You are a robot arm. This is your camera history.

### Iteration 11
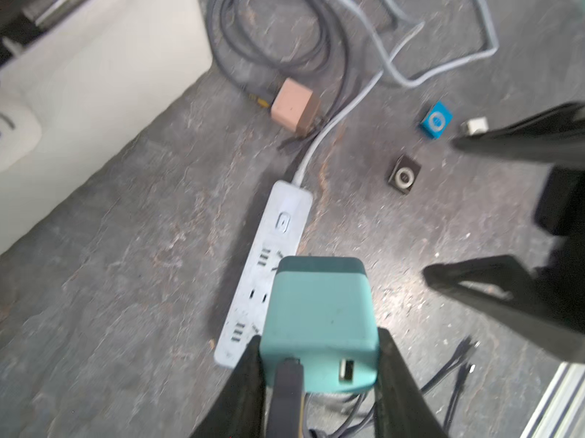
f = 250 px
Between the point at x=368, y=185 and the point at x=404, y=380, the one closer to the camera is the point at x=404, y=380.

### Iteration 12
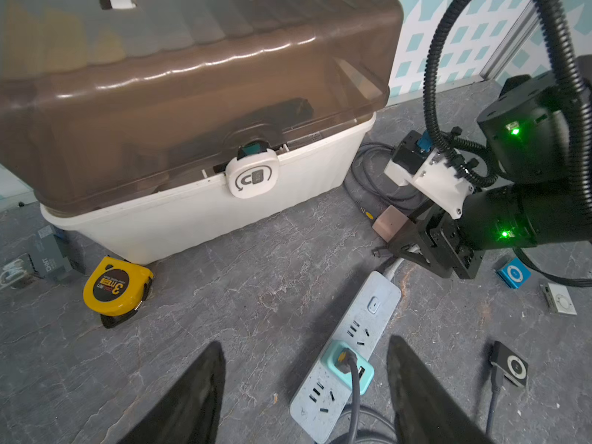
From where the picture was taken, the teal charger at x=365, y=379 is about two hundred seventy-five millimetres away.
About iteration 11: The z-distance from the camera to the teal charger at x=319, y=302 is ninety millimetres.
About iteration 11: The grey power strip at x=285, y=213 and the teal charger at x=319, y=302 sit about one hundred sixty-eight millimetres from each other.
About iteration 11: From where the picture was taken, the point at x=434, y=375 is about two hundred ninety millimetres away.
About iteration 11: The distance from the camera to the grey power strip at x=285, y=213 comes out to two hundred fifty-four millimetres.
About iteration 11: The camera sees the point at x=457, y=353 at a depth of two hundred ninety-four millimetres.
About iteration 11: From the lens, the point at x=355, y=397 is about two hundred seventy-eight millimetres away.
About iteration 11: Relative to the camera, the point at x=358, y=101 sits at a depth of two hundred ninety millimetres.
